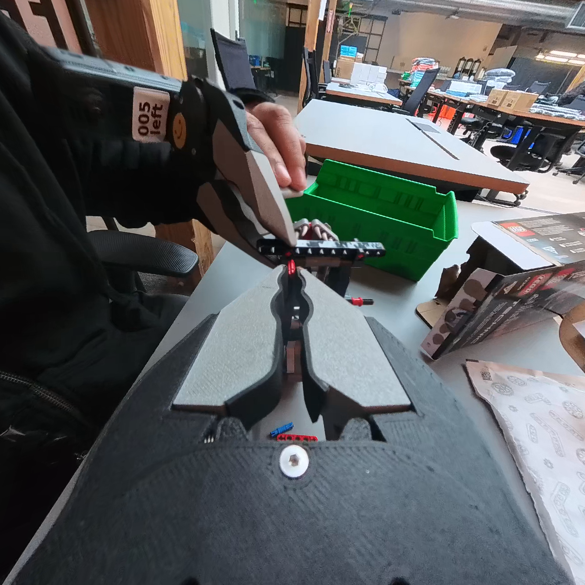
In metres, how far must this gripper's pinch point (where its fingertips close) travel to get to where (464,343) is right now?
0.30

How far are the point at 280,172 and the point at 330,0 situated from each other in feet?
23.64

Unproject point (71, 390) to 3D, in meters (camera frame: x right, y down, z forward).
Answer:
(-0.219, 0.097, 0.243)

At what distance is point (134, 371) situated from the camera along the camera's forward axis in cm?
28.9

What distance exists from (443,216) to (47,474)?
657 mm

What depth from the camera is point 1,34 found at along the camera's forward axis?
20.5cm

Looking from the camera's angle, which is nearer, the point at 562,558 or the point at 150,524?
the point at 150,524

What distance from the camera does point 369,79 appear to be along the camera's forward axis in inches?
124.44

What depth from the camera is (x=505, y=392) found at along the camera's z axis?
288 millimetres

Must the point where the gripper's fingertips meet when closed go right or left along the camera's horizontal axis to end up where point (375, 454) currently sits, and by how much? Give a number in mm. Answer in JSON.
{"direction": "right", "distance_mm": 18}

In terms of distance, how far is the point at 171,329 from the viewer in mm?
311

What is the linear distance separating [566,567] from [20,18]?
1.07 metres

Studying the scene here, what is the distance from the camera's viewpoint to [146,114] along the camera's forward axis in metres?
0.19

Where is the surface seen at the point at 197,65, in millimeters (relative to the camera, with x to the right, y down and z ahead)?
(-1389, -3304, 3580)

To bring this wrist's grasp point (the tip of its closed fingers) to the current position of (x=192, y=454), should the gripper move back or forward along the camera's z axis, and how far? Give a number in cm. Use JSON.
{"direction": "back", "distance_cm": 10.2}

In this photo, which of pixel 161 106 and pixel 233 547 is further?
pixel 161 106

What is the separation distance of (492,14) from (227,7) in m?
5.24

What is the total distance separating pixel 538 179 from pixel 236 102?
539.8cm

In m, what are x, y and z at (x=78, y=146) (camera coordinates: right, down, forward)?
(-0.246, -0.168, 0.282)

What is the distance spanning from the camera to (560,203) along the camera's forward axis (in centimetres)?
303.8

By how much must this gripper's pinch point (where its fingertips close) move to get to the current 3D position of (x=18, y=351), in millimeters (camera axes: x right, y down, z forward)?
(-262, 70, 82)

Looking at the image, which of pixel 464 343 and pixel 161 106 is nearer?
pixel 161 106

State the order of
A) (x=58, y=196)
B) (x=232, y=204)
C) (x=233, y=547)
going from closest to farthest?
(x=233, y=547)
(x=232, y=204)
(x=58, y=196)

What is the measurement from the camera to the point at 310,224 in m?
0.17

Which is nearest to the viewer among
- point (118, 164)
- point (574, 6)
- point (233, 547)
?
point (233, 547)

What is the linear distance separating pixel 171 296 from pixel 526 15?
331.61 inches

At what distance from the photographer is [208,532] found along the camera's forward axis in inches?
1.61
